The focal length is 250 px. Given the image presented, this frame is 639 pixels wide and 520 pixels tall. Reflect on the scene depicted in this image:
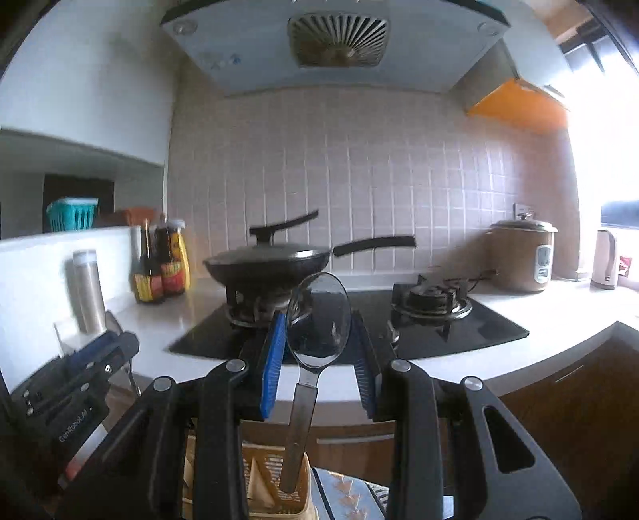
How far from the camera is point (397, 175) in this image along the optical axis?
0.801m

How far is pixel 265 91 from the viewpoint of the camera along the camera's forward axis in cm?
76.7

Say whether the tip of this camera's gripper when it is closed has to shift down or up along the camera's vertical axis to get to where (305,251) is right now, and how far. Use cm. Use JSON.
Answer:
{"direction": "up", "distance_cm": 5.6}

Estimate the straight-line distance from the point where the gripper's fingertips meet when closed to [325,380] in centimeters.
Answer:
23.9

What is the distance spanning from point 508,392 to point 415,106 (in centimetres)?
94.1

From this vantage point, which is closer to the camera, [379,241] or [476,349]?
[476,349]

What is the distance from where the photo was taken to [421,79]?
669 mm

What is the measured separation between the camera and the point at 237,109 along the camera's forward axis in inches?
30.76

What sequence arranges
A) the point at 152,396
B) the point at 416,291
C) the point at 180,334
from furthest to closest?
the point at 416,291 → the point at 180,334 → the point at 152,396

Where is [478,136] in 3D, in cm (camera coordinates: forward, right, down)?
(75.3, 65.1, -50.6)

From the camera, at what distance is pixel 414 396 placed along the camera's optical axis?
6.2 cm

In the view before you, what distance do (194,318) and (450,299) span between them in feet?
2.029

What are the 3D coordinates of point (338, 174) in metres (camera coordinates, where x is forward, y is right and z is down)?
(0.809, 0.068, -0.296)

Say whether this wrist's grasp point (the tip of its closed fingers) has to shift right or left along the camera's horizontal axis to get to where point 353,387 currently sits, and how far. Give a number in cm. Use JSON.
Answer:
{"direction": "right", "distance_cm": 4.7}

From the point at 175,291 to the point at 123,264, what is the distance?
0.699 feet

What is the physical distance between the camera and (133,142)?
59.3cm

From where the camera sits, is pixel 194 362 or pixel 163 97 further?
pixel 163 97

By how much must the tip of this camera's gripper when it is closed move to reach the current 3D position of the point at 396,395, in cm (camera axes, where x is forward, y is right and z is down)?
(-6.0, 2.4, 0.7)

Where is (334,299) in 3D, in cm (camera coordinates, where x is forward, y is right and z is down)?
(12.7, 0.8, 2.0)

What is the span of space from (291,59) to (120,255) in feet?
2.775

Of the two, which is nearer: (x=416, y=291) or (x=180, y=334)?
(x=180, y=334)

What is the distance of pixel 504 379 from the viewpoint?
27.0 cm

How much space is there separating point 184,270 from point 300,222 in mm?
520

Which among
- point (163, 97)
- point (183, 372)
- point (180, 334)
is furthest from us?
point (163, 97)

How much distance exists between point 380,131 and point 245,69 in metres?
0.525

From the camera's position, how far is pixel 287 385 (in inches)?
12.36

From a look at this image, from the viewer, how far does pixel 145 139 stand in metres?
0.650
